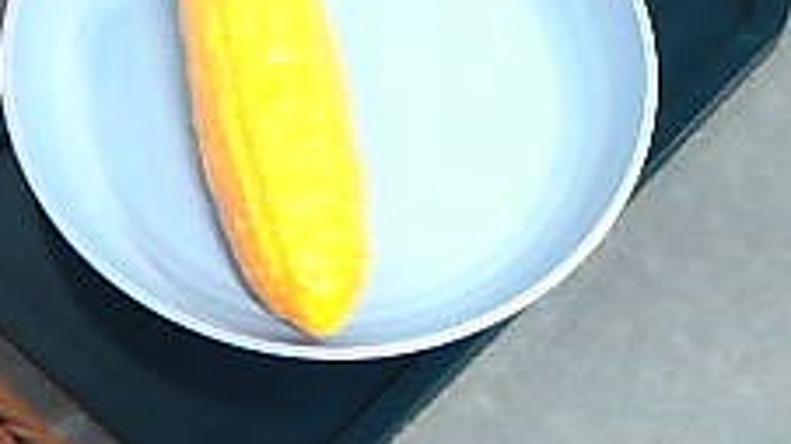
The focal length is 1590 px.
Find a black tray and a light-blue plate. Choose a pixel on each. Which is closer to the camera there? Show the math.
Black tray: at (253, 438), depth ≈ 46.8 cm
Light-blue plate: at (495, 29), depth ≈ 52.9 cm
Depths: 46.8 < 52.9
Closer: black tray
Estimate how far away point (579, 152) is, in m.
0.51
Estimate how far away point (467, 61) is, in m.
0.52
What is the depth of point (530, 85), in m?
0.52
